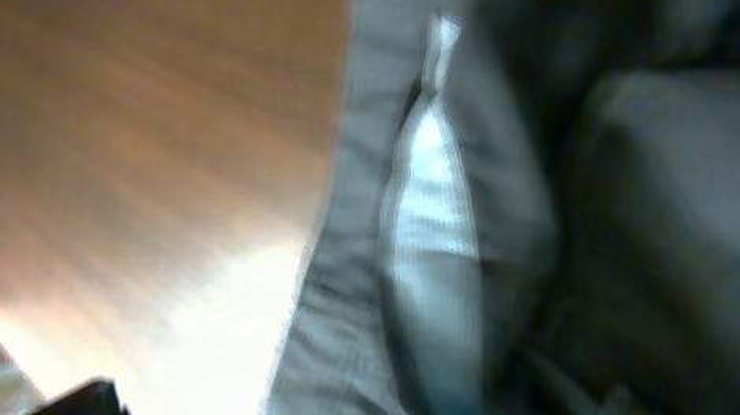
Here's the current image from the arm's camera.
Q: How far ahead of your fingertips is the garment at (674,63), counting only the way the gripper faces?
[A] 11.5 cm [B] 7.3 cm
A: [A] 11.5 cm
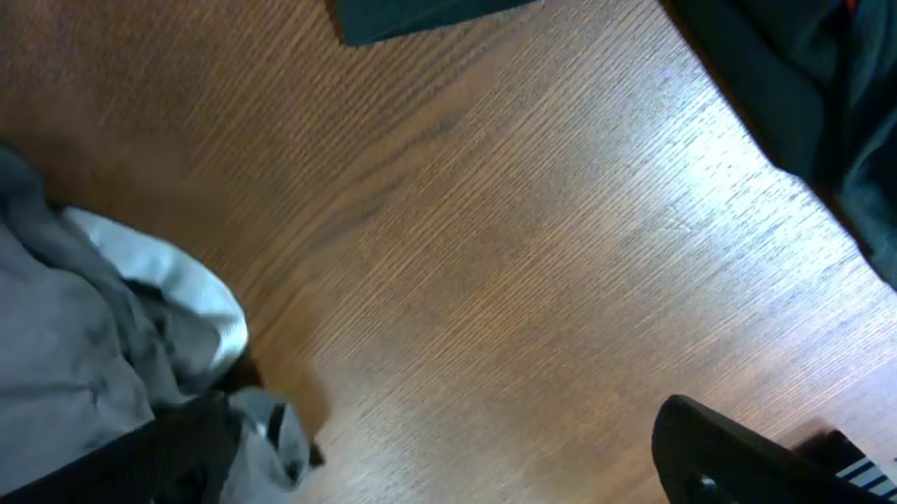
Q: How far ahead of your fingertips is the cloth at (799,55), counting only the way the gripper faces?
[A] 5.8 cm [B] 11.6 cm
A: [B] 11.6 cm
